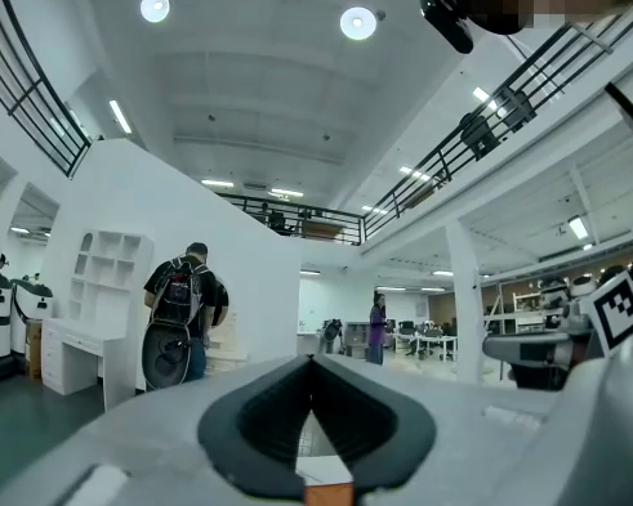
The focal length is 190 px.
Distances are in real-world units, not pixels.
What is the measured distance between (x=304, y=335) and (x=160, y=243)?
367.4 cm

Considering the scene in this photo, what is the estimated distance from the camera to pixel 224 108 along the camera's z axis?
3997mm

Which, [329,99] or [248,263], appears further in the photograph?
[329,99]

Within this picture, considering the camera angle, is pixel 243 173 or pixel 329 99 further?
pixel 243 173

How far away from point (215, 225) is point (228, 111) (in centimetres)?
393.6

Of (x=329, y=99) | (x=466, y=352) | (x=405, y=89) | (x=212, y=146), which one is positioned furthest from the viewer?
(x=212, y=146)

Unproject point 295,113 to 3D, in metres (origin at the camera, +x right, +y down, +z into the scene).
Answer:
(-0.482, -3.541, 4.322)

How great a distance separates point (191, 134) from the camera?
4586 millimetres

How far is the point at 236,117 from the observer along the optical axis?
14.059 ft

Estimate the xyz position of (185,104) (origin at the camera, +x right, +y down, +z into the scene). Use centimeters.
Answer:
(-331.2, -386.3, 367.8)

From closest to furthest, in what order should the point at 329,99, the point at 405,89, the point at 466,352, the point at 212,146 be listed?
1. the point at 466,352
2. the point at 405,89
3. the point at 329,99
4. the point at 212,146

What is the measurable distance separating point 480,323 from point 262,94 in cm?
581.4

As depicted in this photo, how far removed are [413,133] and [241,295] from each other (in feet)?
18.683

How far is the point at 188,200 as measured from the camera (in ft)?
7.138

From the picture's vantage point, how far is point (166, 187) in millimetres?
2110

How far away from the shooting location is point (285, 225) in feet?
15.144

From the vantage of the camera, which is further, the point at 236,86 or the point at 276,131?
the point at 276,131

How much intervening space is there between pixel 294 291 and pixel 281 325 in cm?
43.0

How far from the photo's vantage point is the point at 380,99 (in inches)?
149.43

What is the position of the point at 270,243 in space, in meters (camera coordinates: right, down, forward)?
(-0.583, -0.114, 2.400)

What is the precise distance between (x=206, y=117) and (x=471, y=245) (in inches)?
248.62

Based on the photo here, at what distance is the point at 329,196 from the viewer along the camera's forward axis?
7.050 m

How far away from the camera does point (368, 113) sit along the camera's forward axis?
4262mm
